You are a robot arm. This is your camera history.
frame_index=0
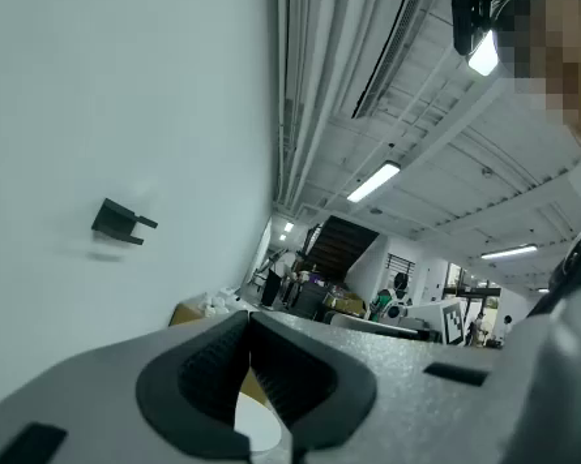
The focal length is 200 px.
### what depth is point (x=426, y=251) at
4.27 meters

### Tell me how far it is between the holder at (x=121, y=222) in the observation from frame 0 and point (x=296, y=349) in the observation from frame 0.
0.66 meters

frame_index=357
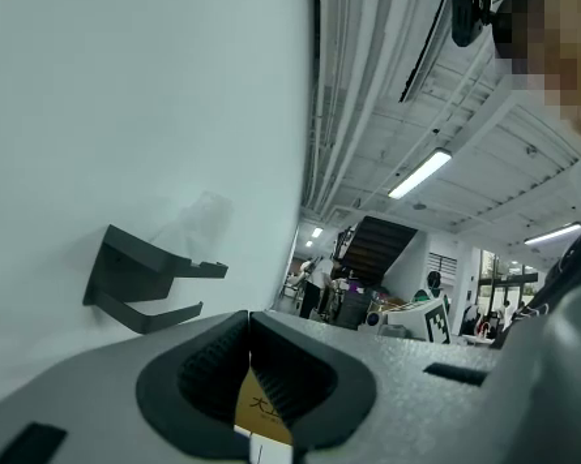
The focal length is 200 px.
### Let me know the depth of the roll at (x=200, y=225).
0.25 meters

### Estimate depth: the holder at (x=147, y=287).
0.24 meters

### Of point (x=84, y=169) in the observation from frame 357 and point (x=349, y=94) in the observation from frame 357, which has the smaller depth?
point (x=84, y=169) in the observation from frame 357

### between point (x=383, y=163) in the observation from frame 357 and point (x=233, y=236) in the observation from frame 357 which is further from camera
point (x=383, y=163) in the observation from frame 357

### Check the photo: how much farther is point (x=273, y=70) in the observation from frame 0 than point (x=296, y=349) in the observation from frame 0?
1.22 meters

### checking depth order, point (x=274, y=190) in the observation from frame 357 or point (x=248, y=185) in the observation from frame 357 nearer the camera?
point (x=248, y=185) in the observation from frame 357

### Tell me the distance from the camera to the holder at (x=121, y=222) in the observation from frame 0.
0.47 meters

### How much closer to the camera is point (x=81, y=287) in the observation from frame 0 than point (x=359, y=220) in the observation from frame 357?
4.04 meters

